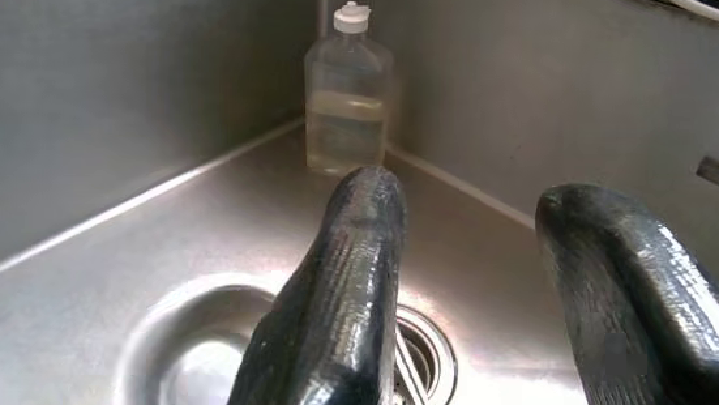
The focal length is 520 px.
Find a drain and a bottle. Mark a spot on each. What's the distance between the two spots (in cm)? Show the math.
Drain: at (418, 358), depth ≈ 38.3 cm
Bottle: at (347, 94), depth ≈ 48.4 cm
Offset across the image ≈ 22.0 cm
Depth offset = 48.4 - 38.3 = 10.1 cm
Straight-line distance = √(offset across the image² + depth offset²) = √(22.0² + 10.1²) = 24.2 cm
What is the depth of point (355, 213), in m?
0.08
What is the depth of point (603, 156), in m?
0.43
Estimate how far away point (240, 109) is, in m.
0.52
